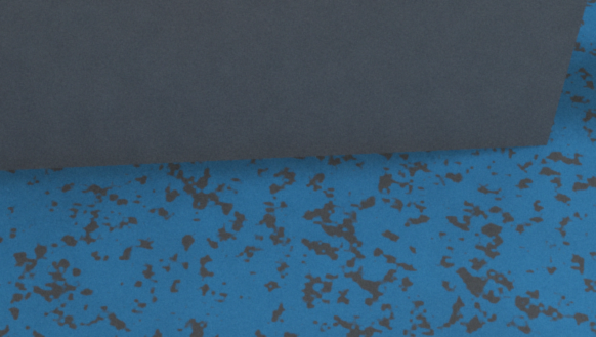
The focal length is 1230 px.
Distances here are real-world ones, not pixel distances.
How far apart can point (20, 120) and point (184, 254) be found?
10.8 centimetres

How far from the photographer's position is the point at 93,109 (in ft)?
2.06

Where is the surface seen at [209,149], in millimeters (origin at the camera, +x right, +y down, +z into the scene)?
(-47, -10, 658)

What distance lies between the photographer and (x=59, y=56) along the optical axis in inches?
23.54

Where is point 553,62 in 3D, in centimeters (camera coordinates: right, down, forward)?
(13.2, -5.4, 63.3)

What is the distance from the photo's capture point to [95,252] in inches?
24.49

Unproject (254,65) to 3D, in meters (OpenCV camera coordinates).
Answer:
(-0.022, -0.052, 0.614)

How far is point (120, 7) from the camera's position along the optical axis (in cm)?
57.8

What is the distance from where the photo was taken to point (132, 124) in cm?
63.8

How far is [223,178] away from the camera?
2.157ft

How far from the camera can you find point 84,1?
22.56 inches

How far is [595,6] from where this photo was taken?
76.0 cm

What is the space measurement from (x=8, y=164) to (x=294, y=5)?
18.1 cm

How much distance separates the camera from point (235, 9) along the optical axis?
0.58 m
